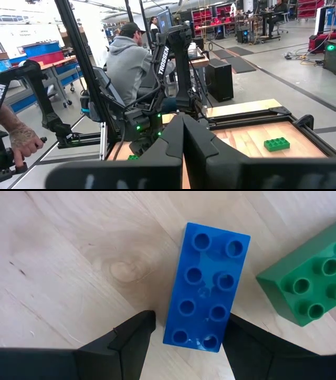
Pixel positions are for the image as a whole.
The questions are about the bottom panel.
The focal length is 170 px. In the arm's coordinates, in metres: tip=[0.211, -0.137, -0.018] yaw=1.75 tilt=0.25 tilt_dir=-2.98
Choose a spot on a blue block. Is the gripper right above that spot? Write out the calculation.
Blue block: at (205, 309)
Spot straight below the gripper: (185, 316)
Error right in the image ≈ 0.008 m
Error up in the image ≈ 0.010 m
Image right, in the arm's axes = (cos(yaw), sin(yaw)) = (cos(1.75), sin(1.75)) = (-0.178, 0.984)
Image up, in the arm's axes = (-sin(yaw), cos(yaw)) = (-0.984, -0.178)
Move = error right × image right + error up × image up = 0.008 × (-0.178, 0.984) + 0.010 × (-0.984, -0.178) = (-0.011, 0.006) m
Target = tip + move = (0.211, -0.137) + (-0.011, 0.006) = (0.200, -0.131) m
Distance to move = √((-0.011)² + 0.006²) = 0.013 m
Lined up (within 0.02 m)? 0.013 < 0.02, so yes
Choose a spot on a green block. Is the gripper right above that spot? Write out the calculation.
Green block: at (304, 282)
Spot straight below the gripper: (185, 316)
Error right in the image ≈ 0.059 m
Error up in the image ≈ 0.023 m
Image right, in the arm's axes = (cos(yaw), sin(yaw)) = (cos(1.75), sin(1.75)) = (-0.178, 0.984)
Image up, in the arm's axes = (-sin(yaw), cos(yaw)) = (-0.984, -0.178)
Move = error right × image right + error up × image up = 0.059 × (-0.178, 0.984) + 0.023 × (-0.984, -0.178) = (-0.033, 0.054) m
Target = tip + move = (0.211, -0.137) + (-0.033, 0.054) = (0.178, -0.083) m
Distance to move = √((-0.033)² + 0.054²) = 0.063 m
Lined up (within 0.02 m)? 0.063 ≥ 0.02, so no
